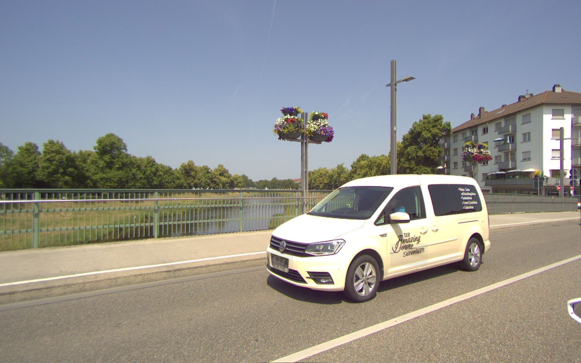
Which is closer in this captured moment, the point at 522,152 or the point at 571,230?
the point at 571,230

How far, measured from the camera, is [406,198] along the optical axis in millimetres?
4918

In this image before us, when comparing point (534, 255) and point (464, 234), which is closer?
point (464, 234)

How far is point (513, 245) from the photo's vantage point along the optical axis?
8.13 m

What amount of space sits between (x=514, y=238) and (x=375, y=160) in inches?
2634

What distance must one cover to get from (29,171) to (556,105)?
11446cm

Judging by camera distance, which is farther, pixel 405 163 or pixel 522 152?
pixel 405 163

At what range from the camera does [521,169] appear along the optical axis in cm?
4700

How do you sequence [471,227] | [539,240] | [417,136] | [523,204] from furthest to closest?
[417,136], [523,204], [539,240], [471,227]

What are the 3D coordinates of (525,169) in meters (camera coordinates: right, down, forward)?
(36.46, -2.07, 46.65)

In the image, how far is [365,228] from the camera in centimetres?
428

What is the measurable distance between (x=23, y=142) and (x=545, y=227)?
107148 mm

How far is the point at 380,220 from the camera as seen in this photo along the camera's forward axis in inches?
175

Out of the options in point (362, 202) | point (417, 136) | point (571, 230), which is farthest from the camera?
point (417, 136)

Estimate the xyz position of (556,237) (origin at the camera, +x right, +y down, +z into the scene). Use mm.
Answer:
(8551, 1677, 9665)

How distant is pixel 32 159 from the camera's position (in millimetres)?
78306

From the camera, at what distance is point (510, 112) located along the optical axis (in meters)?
49.4

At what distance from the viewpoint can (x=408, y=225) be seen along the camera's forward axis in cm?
466

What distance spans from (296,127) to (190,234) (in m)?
4.75

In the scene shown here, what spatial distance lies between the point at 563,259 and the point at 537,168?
48620 millimetres

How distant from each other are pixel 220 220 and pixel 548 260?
8.11 metres

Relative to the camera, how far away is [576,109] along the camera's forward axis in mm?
43956

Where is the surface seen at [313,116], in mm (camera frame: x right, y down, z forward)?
(777, -2383, 10902)
